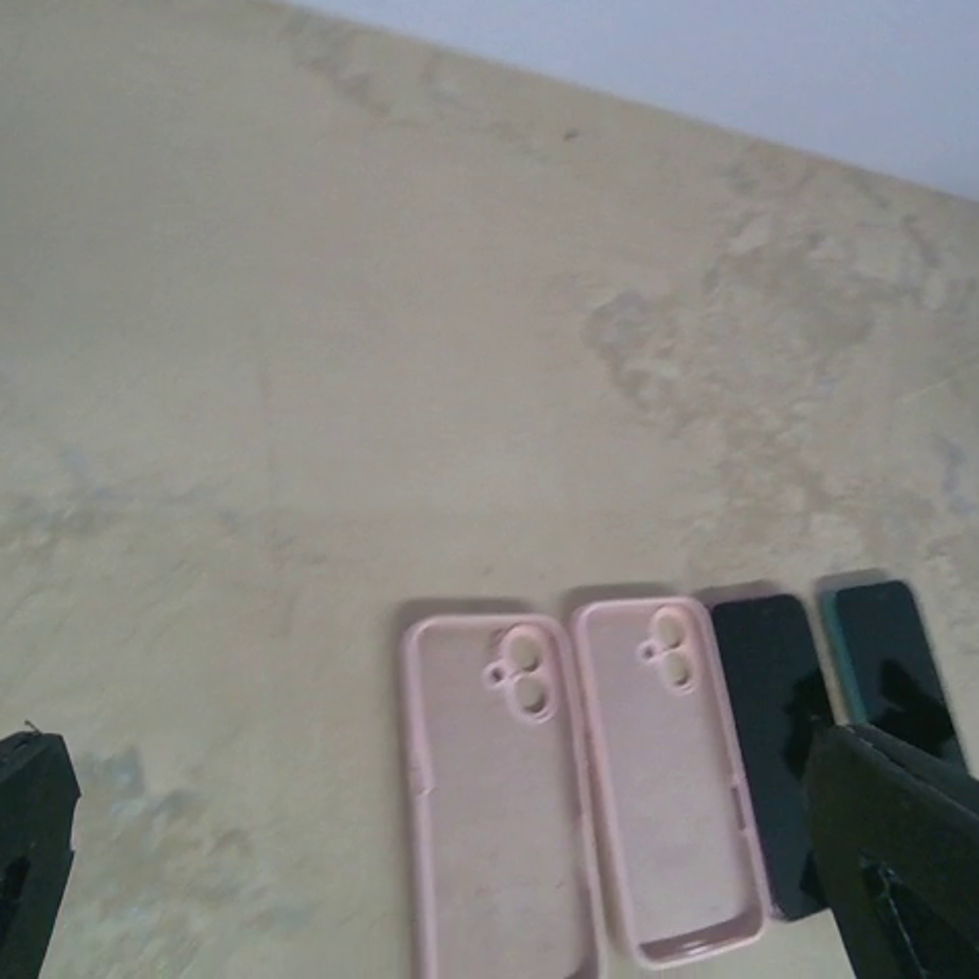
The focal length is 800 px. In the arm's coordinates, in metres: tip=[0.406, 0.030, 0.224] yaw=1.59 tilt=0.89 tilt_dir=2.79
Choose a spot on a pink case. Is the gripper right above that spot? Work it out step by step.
Pink case: pixel (508, 898)
Where the gripper would land: (196, 789)
Error right in the picture ~ 0.124 m
Error up in the picture ~ -0.041 m
Picture right, in the arm's axes = (cos(yaw), sin(yaw)) = (cos(1.59), sin(1.59)) = (-0.019, 1.000)
Picture up, in the arm's axes = (-sin(yaw), cos(yaw)) = (-1.000, -0.019)
Move = error right * picture right + error up * picture up = 0.124 * (-0.019, 1.000) + (-0.041) * (-1.000, -0.019) = (0.039, 0.125) m
Target = tip + move = (0.406, 0.030) + (0.039, 0.125) = (0.445, 0.155) m
Length of the move = sqrt(0.039**2 + 0.125**2) = 0.131 m
Lined up (within 0.02 m)? 0.131 >= 0.02, so no
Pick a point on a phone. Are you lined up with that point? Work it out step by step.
Phone: pixel (762, 631)
Where the gripper would land: (196, 789)
Error right in the picture ~ 0.268 m
Error up in the picture ~ 0.073 m
Picture right, in the arm's axes = (cos(yaw), sin(yaw)) = (cos(1.59), sin(1.59)) = (-0.019, 1.000)
Picture up, in the arm's axes = (-sin(yaw), cos(yaw)) = (-1.000, -0.019)
Move = error right * picture right + error up * picture up = 0.268 * (-0.019, 1.000) + 0.073 * (-1.000, -0.019) = (-0.078, 0.267) m
Target = tip + move = (0.406, 0.030) + (-0.078, 0.267) = (0.328, 0.297) m
Length of the move = sqrt((-0.078)**2 + 0.267**2) = 0.278 m
Lined up (within 0.02 m)? 0.278 >= 0.02, so no
